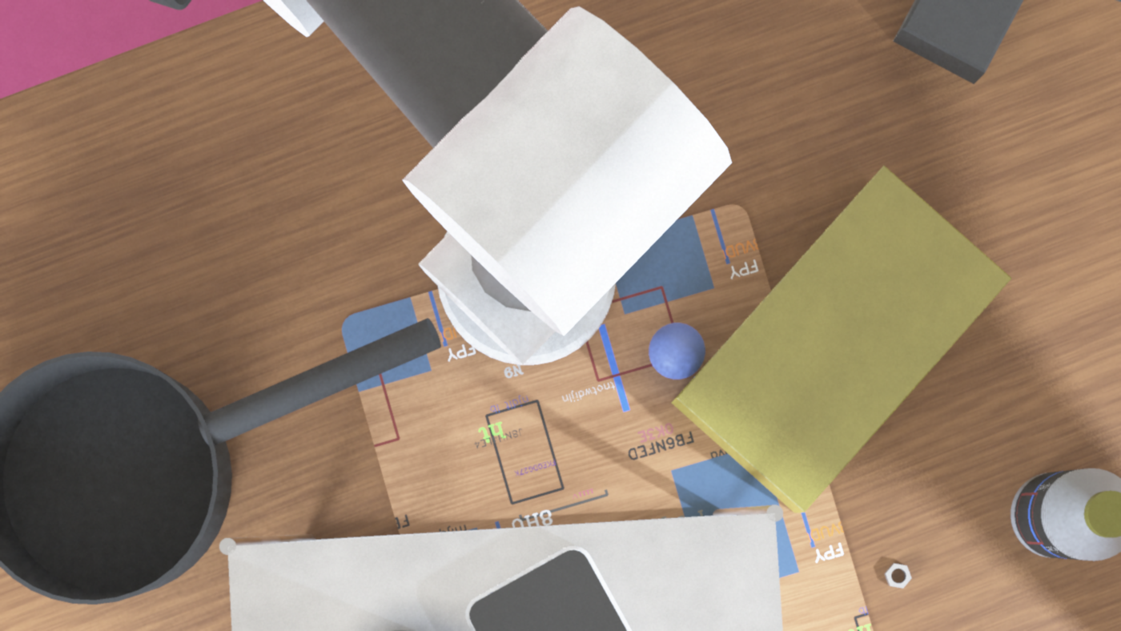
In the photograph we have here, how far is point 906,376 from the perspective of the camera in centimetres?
170.4

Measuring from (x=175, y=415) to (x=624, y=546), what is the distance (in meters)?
0.545

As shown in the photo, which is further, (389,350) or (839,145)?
(839,145)

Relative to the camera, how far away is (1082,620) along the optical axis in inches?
69.45

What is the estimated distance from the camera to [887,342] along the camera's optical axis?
1706 millimetres

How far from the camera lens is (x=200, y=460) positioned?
5.798ft

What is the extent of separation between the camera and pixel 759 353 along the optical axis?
170.5 cm

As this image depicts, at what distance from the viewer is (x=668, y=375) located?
1.749m

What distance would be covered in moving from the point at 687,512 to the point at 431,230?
0.272 metres

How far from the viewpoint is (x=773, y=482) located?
1.698m

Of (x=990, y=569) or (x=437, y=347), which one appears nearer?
(x=437, y=347)

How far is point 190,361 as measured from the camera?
1.777 m

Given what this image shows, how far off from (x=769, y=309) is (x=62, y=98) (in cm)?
53.0

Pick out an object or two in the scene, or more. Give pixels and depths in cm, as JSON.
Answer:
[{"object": "bottle", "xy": [1070, 514], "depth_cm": 161.8}, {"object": "box", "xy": [841, 340], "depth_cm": 170.6}]

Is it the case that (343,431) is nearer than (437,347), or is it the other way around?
(437,347)

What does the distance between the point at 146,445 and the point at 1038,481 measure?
0.626 m

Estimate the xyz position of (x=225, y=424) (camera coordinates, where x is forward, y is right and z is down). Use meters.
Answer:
(1.677, -0.225, 0.074)

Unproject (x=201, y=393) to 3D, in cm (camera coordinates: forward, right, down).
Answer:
(177.5, -25.6, 5.6)
